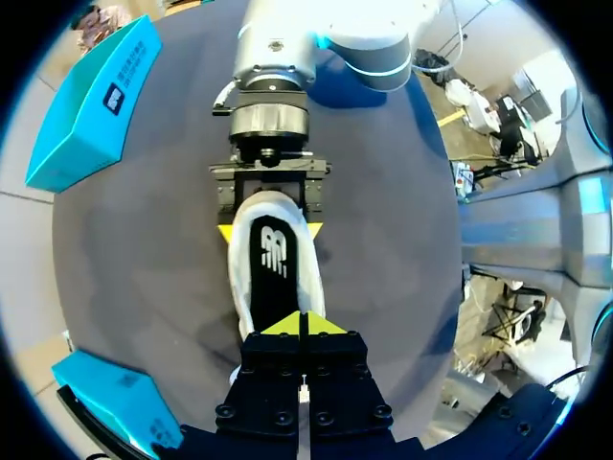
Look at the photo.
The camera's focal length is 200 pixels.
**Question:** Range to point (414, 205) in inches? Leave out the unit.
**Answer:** 12.1

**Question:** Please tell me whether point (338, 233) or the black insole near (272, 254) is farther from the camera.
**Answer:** point (338, 233)

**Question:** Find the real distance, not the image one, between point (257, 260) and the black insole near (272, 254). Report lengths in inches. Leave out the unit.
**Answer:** 0.8

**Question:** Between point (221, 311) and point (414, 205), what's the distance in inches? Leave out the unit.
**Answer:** 13.7

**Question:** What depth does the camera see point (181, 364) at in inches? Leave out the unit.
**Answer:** 9.6

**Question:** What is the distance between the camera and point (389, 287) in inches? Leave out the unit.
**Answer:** 11.6

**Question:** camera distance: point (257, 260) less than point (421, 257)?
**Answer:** Yes

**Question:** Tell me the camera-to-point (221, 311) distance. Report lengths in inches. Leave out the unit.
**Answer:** 10.2

